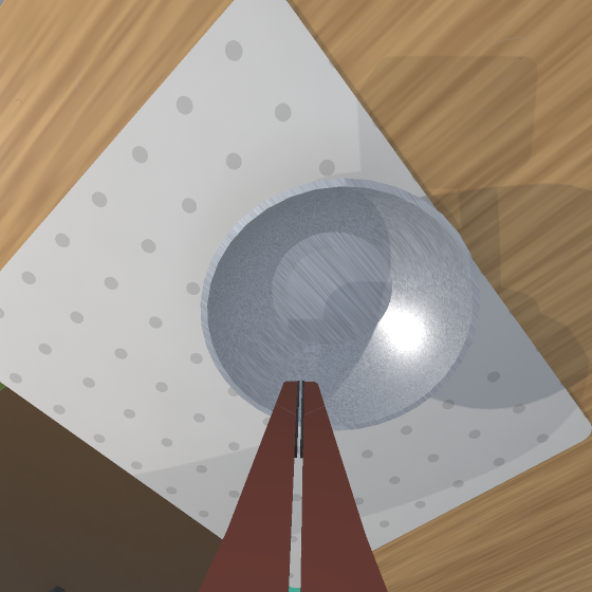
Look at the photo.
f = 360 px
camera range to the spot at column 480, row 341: 20.9cm
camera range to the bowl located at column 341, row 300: 19.6cm
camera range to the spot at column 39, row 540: 143.6cm
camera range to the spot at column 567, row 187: 17.7cm
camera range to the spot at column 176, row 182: 17.7cm
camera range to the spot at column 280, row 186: 17.7cm
